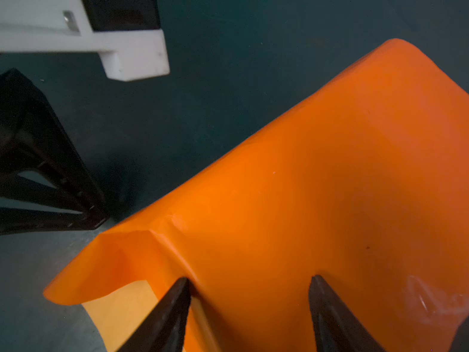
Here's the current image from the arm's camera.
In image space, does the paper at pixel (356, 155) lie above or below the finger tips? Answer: Above.
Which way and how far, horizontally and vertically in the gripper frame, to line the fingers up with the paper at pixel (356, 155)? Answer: Right: 7.2 cm and up: 4.2 cm.
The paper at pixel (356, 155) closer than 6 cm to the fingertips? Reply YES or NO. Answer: NO.
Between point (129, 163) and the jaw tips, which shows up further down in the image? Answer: The jaw tips.
